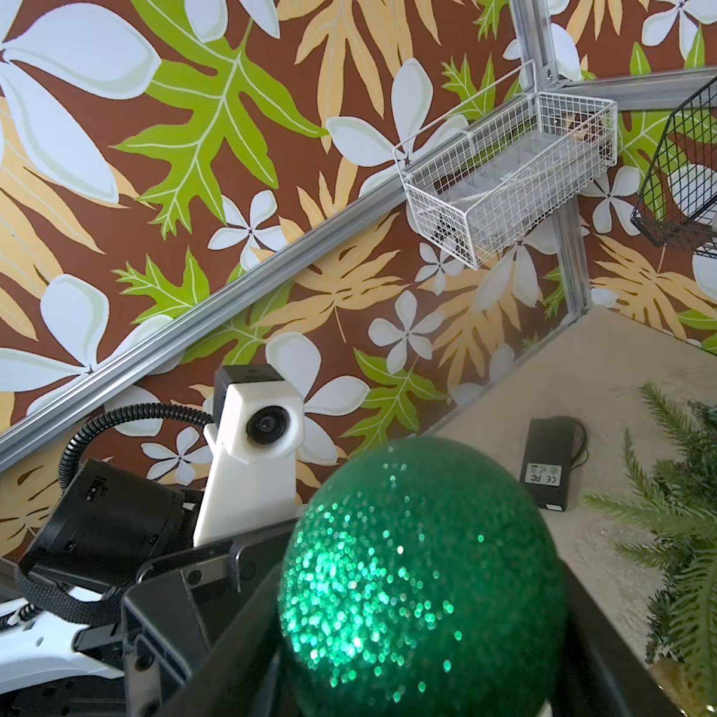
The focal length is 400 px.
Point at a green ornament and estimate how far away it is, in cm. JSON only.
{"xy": [422, 603], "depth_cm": 6.2}
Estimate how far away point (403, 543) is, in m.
0.07
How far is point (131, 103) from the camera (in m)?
0.43
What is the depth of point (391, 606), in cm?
6.2
